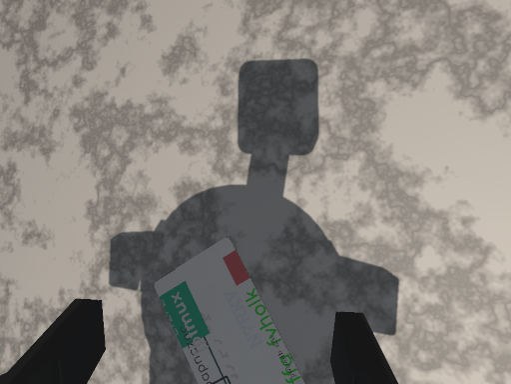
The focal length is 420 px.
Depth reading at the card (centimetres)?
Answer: 22.0 cm
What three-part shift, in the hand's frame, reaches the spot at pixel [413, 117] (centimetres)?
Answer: 8.3 cm to the right, then 4.8 cm up, then 9.9 cm forward
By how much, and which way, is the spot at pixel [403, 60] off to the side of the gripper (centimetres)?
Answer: 8.0 cm to the right
